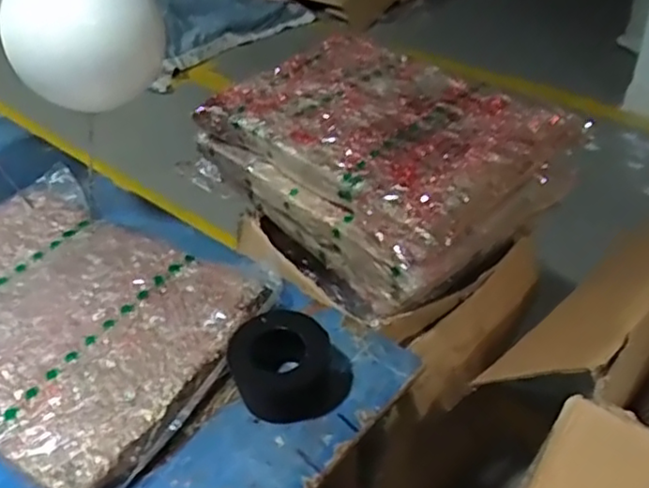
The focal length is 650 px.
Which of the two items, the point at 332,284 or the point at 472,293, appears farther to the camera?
the point at 332,284

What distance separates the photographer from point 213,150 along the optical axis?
3.868 ft

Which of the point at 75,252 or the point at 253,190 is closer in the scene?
the point at 75,252

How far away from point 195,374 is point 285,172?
0.40m

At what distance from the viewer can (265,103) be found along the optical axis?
1137 millimetres

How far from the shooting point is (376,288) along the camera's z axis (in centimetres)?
95.5

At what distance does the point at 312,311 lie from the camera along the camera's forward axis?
92.5cm

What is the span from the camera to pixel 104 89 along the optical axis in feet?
2.73

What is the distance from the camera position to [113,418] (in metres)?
0.72

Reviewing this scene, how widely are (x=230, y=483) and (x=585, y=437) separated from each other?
1.305ft

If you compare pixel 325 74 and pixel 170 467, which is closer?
pixel 170 467

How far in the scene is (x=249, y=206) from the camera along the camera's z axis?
1.18 m

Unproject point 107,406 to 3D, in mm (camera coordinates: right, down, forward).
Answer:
(-244, 183, 733)

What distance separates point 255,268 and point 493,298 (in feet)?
1.35

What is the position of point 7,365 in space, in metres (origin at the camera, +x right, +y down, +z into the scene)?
(-0.381, 0.146, 0.786)

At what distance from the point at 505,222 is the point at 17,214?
0.79 metres

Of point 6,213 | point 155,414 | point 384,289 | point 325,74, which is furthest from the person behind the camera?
point 325,74

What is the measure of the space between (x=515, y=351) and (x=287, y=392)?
85.8 cm

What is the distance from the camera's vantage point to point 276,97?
1.15 m

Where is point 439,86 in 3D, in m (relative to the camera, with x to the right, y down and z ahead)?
(0.215, -0.293, 1.217)

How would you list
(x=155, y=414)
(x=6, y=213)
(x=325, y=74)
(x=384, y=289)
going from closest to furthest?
(x=155, y=414) < (x=384, y=289) < (x=6, y=213) < (x=325, y=74)

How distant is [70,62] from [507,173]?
2.004 feet

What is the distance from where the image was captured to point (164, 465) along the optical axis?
0.73m
